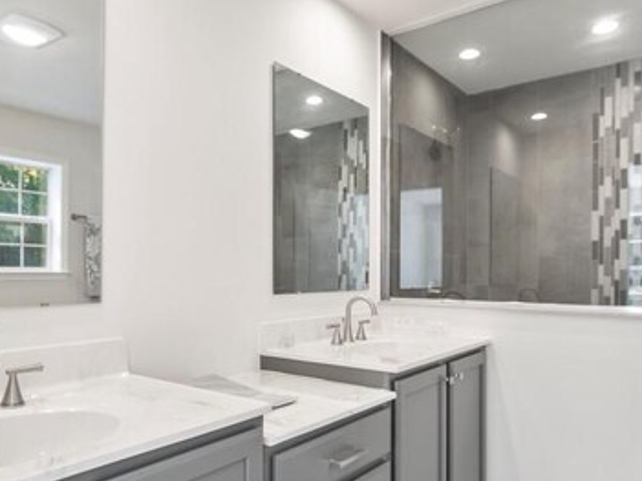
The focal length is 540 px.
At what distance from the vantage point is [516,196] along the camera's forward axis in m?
2.93

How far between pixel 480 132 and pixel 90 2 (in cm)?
217

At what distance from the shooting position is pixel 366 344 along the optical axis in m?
2.54

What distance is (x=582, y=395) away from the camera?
2410 millimetres

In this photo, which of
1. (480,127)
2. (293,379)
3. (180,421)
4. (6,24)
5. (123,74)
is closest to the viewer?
(180,421)

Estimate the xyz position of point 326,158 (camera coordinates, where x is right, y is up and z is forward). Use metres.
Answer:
(0.01, 0.38, 2.55)

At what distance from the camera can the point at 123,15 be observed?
1649mm

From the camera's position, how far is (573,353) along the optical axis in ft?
8.01

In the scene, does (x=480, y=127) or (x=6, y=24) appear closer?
(x=6, y=24)

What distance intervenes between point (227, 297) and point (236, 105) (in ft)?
2.42

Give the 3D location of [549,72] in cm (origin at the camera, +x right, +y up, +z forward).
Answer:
(112, 83, 285)

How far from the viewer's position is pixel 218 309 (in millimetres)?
1931

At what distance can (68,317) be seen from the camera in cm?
145

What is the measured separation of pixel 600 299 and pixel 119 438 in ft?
7.27

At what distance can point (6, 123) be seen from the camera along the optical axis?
4.47 ft

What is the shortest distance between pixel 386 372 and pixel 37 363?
108 cm

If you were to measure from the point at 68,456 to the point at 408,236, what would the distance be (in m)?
2.38

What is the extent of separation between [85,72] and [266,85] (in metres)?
0.85

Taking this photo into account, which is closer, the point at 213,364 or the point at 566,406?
the point at 213,364

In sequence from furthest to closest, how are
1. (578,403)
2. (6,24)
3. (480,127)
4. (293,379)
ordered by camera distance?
1. (480,127)
2. (578,403)
3. (293,379)
4. (6,24)

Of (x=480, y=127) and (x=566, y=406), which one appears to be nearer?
(x=566, y=406)

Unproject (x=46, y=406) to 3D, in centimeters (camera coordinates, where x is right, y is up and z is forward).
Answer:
(-67, -41, 123)

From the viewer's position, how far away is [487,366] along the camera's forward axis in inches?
103
